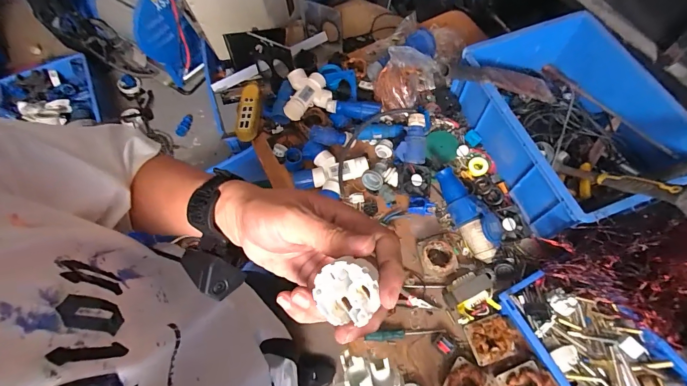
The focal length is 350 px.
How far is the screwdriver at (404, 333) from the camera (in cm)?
75.7
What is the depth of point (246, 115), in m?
0.974
